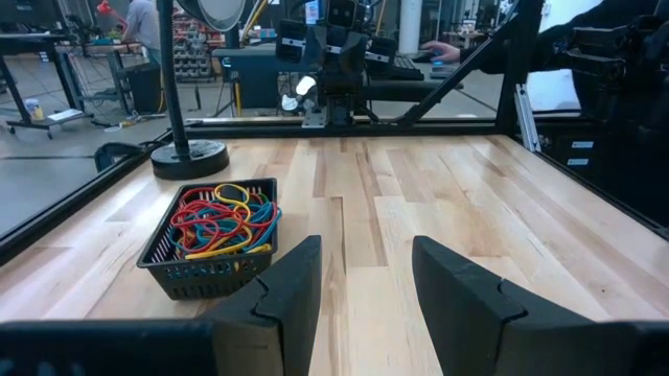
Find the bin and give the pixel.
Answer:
(204, 275)

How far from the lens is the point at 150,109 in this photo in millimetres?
3017

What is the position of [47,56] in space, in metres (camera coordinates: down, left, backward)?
(-1.203, 2.596, -3.002)

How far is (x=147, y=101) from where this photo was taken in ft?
9.81

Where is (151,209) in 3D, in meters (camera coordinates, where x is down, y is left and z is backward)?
(0.019, 0.198, -0.358)

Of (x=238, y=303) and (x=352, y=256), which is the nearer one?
(x=238, y=303)

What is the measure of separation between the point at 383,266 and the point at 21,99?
3.60 meters

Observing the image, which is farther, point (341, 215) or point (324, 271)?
point (341, 215)

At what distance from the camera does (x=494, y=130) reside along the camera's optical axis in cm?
55.7

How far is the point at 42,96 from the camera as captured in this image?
3.05 meters

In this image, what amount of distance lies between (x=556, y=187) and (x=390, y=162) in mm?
194

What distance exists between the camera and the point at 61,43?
2.85 meters

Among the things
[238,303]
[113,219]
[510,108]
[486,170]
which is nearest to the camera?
[238,303]

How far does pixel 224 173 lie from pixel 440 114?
38.2cm

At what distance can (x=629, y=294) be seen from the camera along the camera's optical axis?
25.6cm

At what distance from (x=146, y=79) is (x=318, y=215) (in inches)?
126.56

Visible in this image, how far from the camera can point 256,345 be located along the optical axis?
0.147ft

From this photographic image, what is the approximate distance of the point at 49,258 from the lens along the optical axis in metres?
0.29
